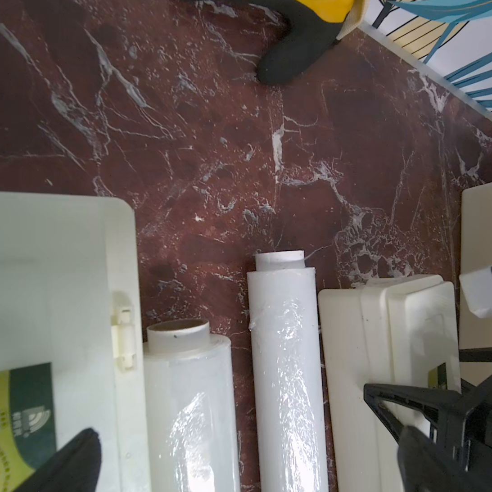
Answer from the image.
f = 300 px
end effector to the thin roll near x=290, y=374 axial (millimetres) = 101
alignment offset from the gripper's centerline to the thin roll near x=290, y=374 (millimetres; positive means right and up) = (31, -74)
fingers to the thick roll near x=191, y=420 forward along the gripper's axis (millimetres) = 55
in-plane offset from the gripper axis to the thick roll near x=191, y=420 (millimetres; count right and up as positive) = (-32, -62)
